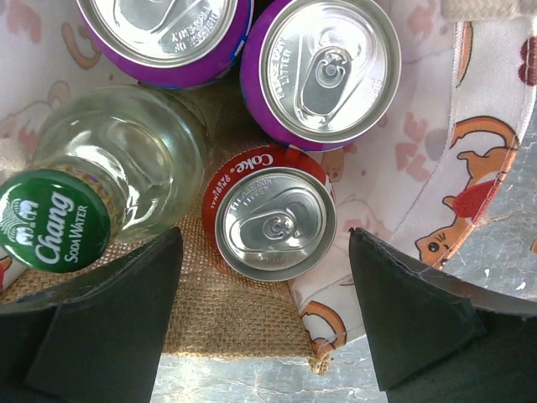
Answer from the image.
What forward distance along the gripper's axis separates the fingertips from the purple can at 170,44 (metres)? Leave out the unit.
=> 0.035
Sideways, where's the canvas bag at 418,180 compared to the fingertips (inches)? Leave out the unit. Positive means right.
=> 2.8
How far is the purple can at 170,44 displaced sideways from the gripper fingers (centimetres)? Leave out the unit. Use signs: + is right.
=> -3.3
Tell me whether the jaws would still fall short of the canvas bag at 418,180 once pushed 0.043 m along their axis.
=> Nope.
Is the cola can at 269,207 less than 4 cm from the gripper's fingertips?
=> Yep.
